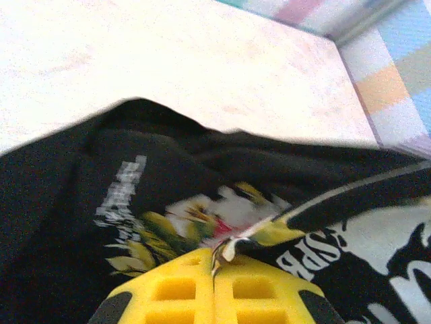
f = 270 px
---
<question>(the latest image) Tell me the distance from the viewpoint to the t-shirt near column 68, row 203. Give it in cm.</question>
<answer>The camera is separated from the t-shirt near column 68, row 203 by 17.0 cm.</answer>
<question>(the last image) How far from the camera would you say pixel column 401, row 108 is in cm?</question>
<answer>The range from the camera to pixel column 401, row 108 is 59.6 cm.</answer>
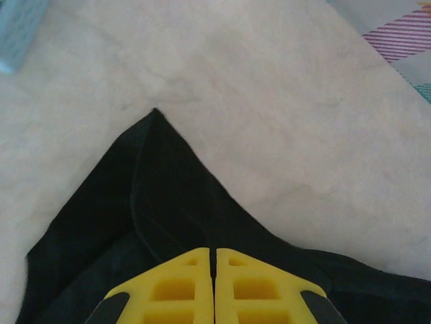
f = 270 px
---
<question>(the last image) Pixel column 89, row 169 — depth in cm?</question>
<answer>Relative to the camera, pixel column 89, row 169 sits at a depth of 25.4 cm.</answer>
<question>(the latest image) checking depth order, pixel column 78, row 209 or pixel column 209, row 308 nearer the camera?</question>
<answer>Of pixel column 78, row 209 and pixel column 209, row 308, the camera is closer to pixel column 209, row 308.</answer>
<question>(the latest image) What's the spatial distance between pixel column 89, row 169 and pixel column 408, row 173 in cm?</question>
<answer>Taking depth into account, pixel column 89, row 169 and pixel column 408, row 173 are 53.4 cm apart.</answer>
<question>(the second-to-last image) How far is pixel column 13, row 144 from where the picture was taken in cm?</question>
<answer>Pixel column 13, row 144 has a depth from the camera of 18.8 cm.</answer>
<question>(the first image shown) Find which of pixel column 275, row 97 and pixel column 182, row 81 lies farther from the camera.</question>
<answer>Depth comparison of pixel column 275, row 97 and pixel column 182, row 81: the farther is pixel column 275, row 97.</answer>
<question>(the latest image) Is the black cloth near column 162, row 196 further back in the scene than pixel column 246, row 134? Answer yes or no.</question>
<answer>No.</answer>
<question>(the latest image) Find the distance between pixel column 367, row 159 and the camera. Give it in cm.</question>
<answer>From where the picture was taken, pixel column 367, row 159 is about 43.5 cm away.</answer>
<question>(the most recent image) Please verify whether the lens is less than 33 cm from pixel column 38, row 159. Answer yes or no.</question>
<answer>Yes.</answer>
